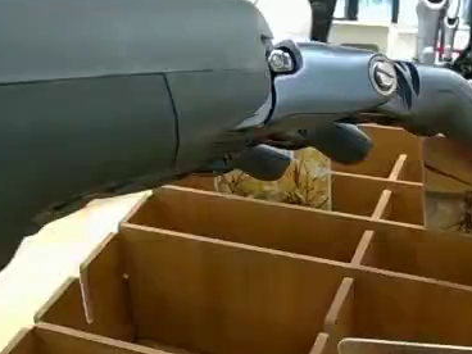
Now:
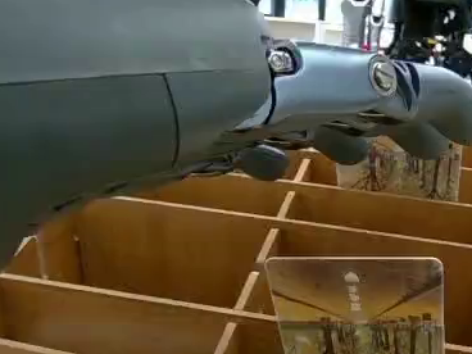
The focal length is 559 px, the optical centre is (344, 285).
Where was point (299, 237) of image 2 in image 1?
[377, 289]
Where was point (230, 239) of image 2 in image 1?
[296, 287]
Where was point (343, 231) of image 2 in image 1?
[431, 285]
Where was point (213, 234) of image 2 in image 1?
[277, 280]
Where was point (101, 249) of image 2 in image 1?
[153, 289]
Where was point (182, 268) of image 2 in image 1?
[241, 316]
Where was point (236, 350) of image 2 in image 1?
out of view
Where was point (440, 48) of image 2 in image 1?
out of view
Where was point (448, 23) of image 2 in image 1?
out of view
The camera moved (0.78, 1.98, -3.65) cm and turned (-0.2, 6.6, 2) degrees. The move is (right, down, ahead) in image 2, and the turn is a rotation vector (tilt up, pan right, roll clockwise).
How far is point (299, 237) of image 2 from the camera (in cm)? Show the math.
In image 1: (377, 289)
Lens distortion: small
Corrected for the turn = (377, 289) rotated by (0.2, -6.6, -2) degrees = (313, 287)
Shift in y = 287 - 237 = 50 px
Pixels from centre = 287 - 285 = 2 px
Depth = (focal length * move down - pixels from centre * move ahead) / shift = (559 * 1.98 - 2 * (-3.65)) / 50 = (1106.82 - (-7.3)) / 50 = 1114.12 / 50 = 22.3 cm
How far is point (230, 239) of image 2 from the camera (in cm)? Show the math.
In image 1: (296, 287)
Lens distortion: small
Corrected for the turn = (296, 287) rotated by (0.2, -6.6, -2) degrees = (230, 288)
Shift in y = 288 - 239 = 49 px
Pixels from centre = 288 - 285 = 3 px
Depth = (focal length * move down - pixels from centre * move ahead) / shift = (559 * 1.98 - 3 * (-3.65)) / 49 = (1106.82 - (-10.95)) / 49 = 1117.77 / 49 = 22.8 cm
